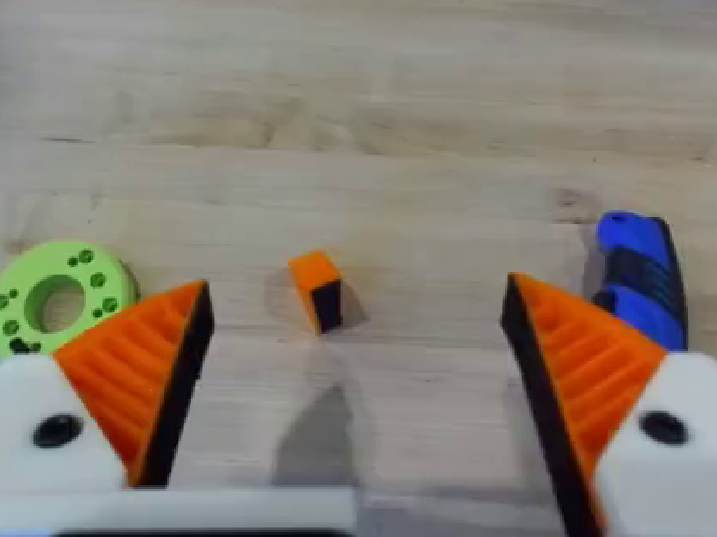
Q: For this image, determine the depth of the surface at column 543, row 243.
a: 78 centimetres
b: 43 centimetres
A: b
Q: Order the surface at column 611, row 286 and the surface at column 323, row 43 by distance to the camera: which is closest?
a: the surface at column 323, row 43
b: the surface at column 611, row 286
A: b
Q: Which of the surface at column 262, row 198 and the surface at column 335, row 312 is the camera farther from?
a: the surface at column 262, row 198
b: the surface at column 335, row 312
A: a
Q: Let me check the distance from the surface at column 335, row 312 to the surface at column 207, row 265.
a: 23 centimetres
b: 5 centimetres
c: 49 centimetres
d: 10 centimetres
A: d
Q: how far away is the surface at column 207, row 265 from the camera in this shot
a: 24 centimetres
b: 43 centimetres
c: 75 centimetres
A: b
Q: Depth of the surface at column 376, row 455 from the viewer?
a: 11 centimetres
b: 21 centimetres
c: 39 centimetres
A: c
